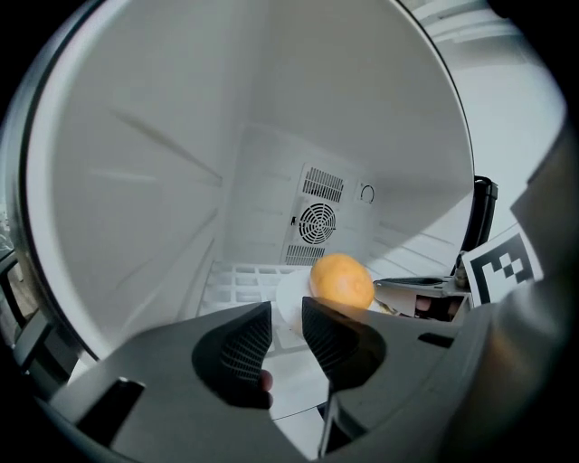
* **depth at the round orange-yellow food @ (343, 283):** 10.8 centimetres
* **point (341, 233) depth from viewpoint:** 29.5 centimetres
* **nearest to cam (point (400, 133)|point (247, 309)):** point (247, 309)
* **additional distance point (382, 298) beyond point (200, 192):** 6.7 centimetres
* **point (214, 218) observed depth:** 16.1 centimetres
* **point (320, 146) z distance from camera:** 21.3 centimetres
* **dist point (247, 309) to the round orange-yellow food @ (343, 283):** 7.9 centimetres
